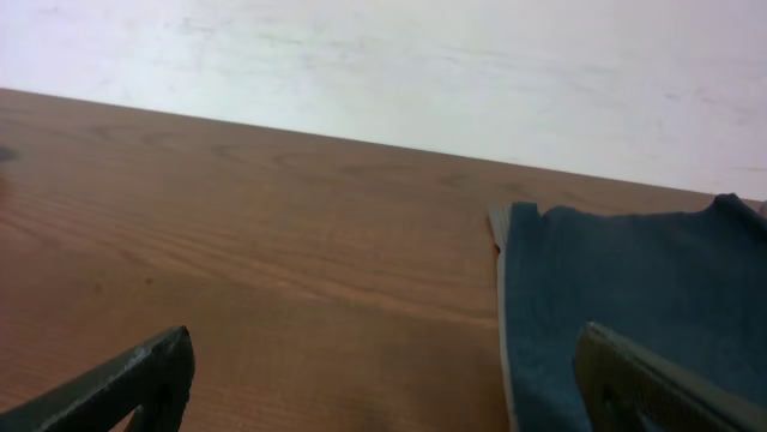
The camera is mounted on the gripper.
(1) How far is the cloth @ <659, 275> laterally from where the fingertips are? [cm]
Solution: right 27.8 cm
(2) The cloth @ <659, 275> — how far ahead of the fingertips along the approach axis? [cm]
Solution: 25.5 cm
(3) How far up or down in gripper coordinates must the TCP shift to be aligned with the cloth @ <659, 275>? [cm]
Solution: down 14.4 cm
